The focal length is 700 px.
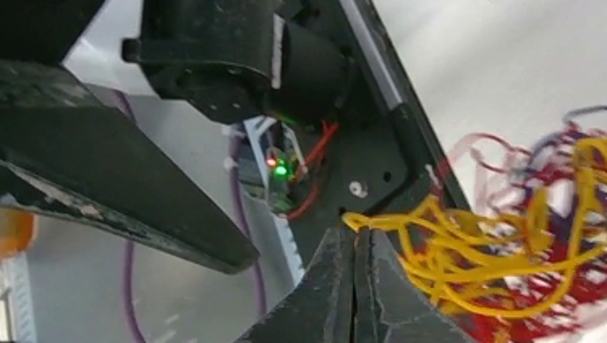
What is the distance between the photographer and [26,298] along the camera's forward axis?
731 mm

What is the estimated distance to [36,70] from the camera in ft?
0.60

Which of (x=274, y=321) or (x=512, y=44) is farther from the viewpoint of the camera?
(x=512, y=44)

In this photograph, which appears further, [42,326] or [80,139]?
[42,326]

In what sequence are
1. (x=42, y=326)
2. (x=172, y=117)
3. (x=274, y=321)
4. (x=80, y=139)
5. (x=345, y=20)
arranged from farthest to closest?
1. (x=42, y=326)
2. (x=172, y=117)
3. (x=345, y=20)
4. (x=80, y=139)
5. (x=274, y=321)

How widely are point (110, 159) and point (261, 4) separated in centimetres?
22.4

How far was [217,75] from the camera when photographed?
369mm

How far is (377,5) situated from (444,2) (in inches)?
2.12

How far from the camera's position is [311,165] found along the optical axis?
1.537 ft

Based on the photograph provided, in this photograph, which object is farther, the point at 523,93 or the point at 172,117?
the point at 172,117

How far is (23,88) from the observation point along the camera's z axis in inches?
6.81

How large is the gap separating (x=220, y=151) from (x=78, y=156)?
1.259 feet

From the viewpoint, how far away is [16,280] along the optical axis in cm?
75.3

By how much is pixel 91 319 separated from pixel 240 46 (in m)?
0.37

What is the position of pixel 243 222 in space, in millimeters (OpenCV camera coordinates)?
(-41, 36, 505)

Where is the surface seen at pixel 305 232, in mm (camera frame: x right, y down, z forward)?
(2, 40, 468)

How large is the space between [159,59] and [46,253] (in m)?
0.43

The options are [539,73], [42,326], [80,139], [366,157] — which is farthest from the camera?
[42,326]

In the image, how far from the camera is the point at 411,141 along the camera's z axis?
422 mm

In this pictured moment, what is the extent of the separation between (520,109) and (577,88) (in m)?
0.03

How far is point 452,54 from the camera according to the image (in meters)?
0.41

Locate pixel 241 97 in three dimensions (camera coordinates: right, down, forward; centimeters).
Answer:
(-3.3, -4.0, 38.5)

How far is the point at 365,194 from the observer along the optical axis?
17.01 inches
